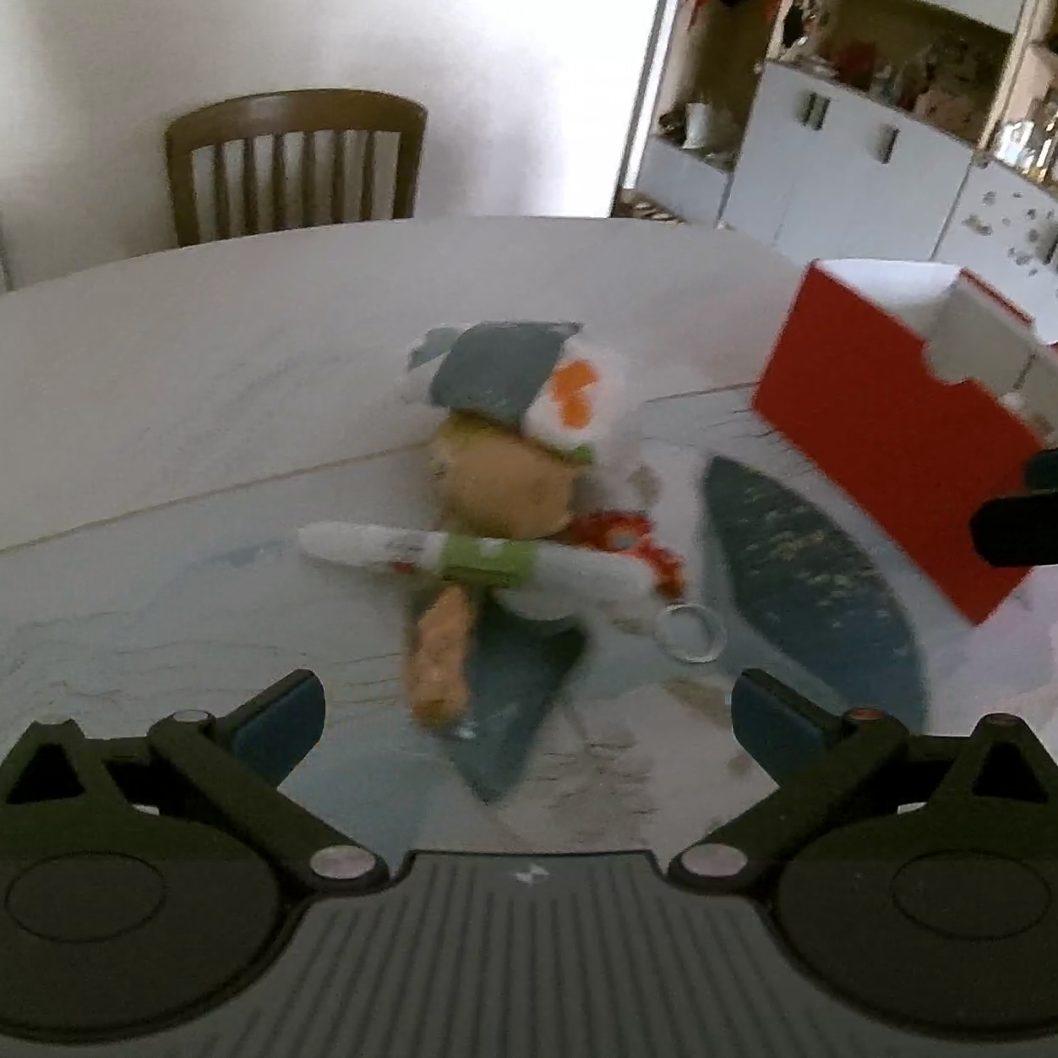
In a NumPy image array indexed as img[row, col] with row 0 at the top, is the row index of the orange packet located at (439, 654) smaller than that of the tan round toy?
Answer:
no
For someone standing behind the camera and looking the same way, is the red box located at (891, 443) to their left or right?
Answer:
right
